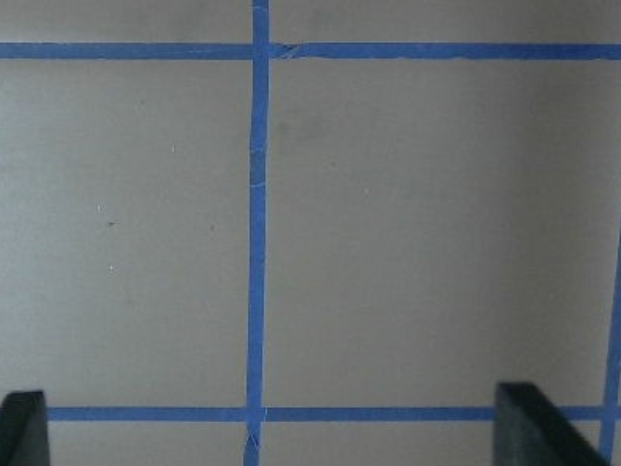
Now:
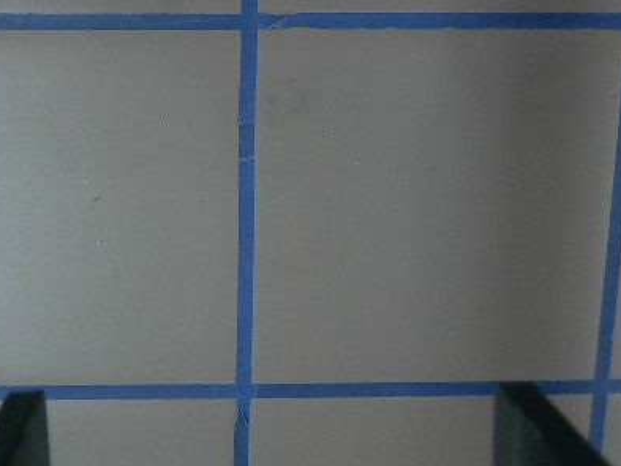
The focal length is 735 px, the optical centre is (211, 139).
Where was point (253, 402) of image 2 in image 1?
[263, 425]
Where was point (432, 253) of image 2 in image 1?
[441, 279]
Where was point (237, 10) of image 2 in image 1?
[249, 39]
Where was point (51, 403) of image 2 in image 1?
[62, 422]
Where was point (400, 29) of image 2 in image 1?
[410, 59]
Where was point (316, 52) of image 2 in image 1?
[327, 82]
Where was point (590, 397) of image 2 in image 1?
[598, 423]
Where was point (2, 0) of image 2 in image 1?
[19, 30]
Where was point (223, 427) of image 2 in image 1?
[234, 449]
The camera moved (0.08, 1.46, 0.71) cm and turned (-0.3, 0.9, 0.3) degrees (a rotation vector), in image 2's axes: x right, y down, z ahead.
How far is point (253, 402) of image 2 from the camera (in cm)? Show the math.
Match in image 1: (263, 425)
Lens distortion: small
Without the rotation = (263, 425) rotated by (0.3, -0.9, -0.3) degrees = (253, 420)
Parallax in y = 420 - 402 = 18 px
Pixels from centre = 420 - 139 = 281 px
Depth = (focal length * move down - pixels from centre * move ahead) / parallax = (735 * 1.46 - 281 * 0.71) / 18 = (1073.1 - 199.51) / 18 = 873.59 / 18 = 48.5 cm
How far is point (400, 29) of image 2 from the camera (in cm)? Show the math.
Match in image 1: (410, 59)
Lens distortion: small
Without the rotation = (410, 59) rotated by (0.3, -0.9, -0.3) degrees = (397, 54)
Parallax in y = 54 - 29 = 25 px
Pixels from centre = 54 - 139 = -85 px
Depth = (focal length * move down - pixels from centre * move ahead) / parallax = (735 * 1.46 - (-85) * 0.71) / 25 = (1073.1 - (-60.35)) / 25 = 1133.45 / 25 = 45.3 cm
